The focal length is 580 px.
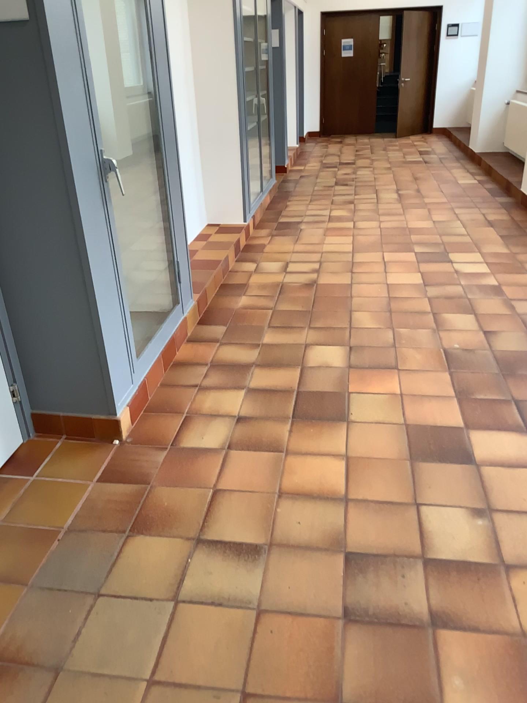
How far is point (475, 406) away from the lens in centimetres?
266

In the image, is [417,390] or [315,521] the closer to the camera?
[315,521]

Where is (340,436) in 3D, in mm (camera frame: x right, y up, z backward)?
(333, -396, -2482)

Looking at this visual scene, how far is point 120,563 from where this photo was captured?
1.89 meters

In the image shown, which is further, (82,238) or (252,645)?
(82,238)

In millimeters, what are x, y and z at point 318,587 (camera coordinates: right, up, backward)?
(171, -741, -1770)

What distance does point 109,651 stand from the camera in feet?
5.27

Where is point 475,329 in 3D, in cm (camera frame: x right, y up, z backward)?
(124, 8, -341)

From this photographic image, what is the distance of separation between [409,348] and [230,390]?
1.04 meters

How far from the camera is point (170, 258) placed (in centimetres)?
343

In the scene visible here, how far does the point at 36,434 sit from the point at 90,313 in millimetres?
637

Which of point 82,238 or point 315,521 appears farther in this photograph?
point 82,238

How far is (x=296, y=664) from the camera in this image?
155cm

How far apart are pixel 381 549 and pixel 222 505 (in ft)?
1.92

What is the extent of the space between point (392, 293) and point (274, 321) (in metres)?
0.90

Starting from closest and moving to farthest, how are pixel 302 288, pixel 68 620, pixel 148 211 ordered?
pixel 68 620 < pixel 148 211 < pixel 302 288

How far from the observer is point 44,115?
1.98m

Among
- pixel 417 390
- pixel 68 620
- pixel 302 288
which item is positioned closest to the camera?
pixel 68 620

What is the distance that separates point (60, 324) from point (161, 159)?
1286 mm

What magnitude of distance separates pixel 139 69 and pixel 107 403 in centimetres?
169

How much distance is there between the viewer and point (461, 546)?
1897mm

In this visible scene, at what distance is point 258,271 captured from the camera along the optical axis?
4.40 meters

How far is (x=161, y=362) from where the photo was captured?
311 cm
